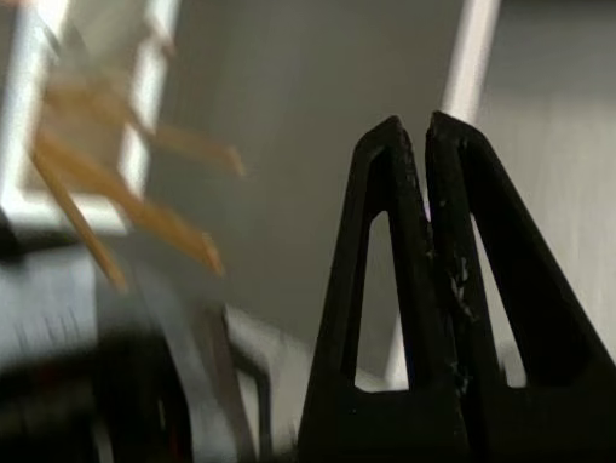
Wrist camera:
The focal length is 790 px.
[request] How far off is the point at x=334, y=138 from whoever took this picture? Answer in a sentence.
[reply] It's 415 millimeters away.
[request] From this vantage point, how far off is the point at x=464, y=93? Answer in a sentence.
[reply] It's roughly 363 millimeters from the lens.
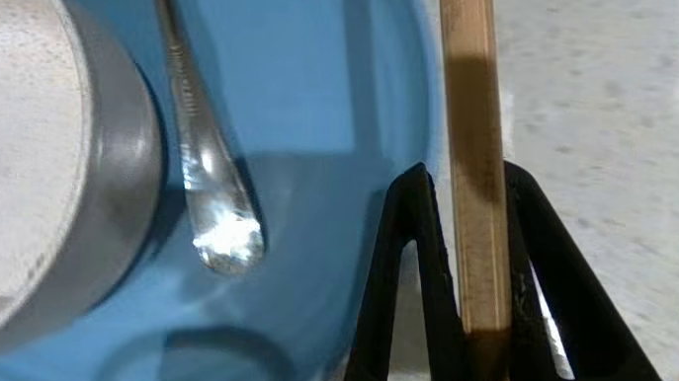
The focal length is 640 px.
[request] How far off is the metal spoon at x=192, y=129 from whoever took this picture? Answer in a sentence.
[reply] It's 203 millimeters away.
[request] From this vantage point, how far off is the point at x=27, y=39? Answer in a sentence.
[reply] It's roughly 214 millimeters from the lens.
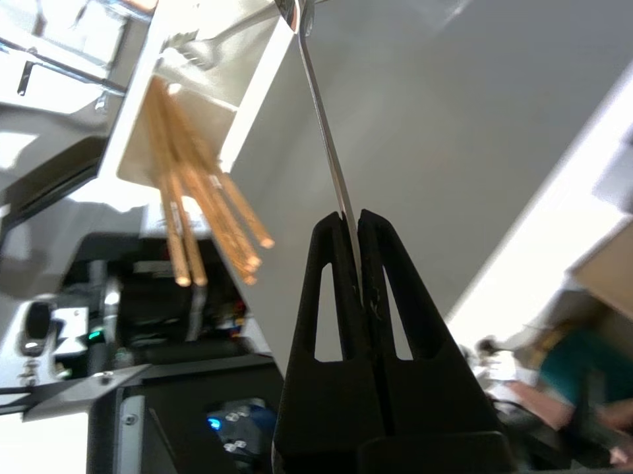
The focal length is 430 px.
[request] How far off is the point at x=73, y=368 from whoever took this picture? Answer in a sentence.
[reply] It's 696 millimeters away.
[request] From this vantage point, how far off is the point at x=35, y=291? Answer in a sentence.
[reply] It's roughly 608 millimeters from the lens.
